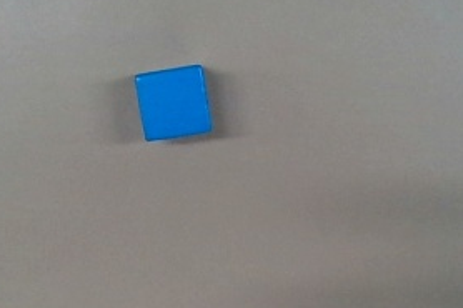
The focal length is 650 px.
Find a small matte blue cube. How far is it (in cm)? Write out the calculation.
Position in the image: (175, 105)
Edges: (168, 70), (180, 138)
Size in the image = sqrt((180 - 168)^2 + (138 - 70)^2) = 69 px
Real size: about 4.9 cm
Distance = focal length * real size / size in the image = 650 * 4.9 / 69 = 46.2 cm
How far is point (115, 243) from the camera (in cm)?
55.2
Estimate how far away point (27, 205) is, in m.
0.544
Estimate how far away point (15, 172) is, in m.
0.536
